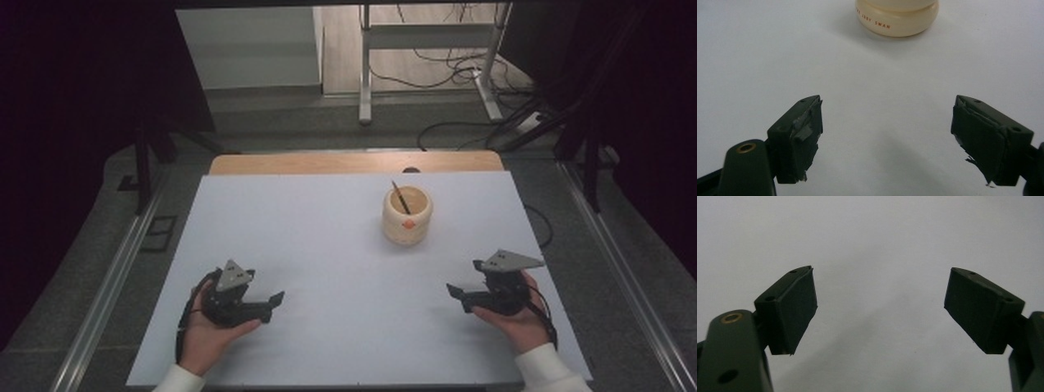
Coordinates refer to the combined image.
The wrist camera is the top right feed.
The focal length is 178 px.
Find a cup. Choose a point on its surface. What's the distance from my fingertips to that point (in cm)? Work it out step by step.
Where the fingertips would meet: pixel (884, 111), depth ≈ 11.2 cm
Cup: pixel (897, 19), depth ≈ 18.7 cm
Ahead = object depth - fingertip depth = 18.7 - 11.2 = 7.5 cm
Right of the fingertips ≈ 2.0 cm
Down from the fingertips ≈ -9.2 cm
Straight-line distance = √(ahead² + right² + down²) = √(7.5² + 2.0² + (-9.2)²) = 12.0 cm
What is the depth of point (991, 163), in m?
0.07
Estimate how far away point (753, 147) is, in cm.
6.4
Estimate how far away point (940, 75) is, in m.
0.18
